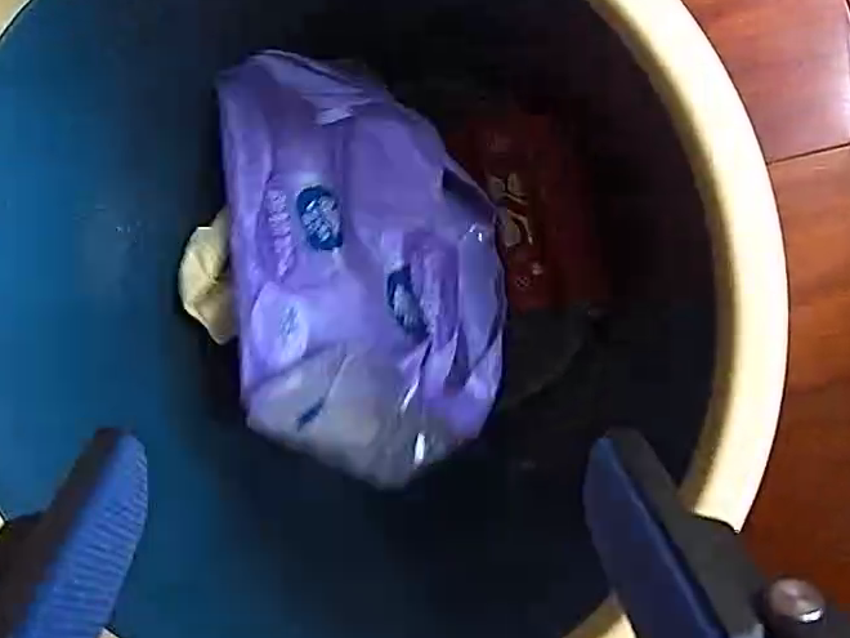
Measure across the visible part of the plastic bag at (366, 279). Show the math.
True span ≈ 16.7 cm
Edges: (349, 67), (384, 485)
Span in the image = √((384 − 349)² + (485 − 67)²) = 419 px
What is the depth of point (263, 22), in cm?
26.3
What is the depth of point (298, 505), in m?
0.310
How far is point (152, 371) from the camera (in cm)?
31.0
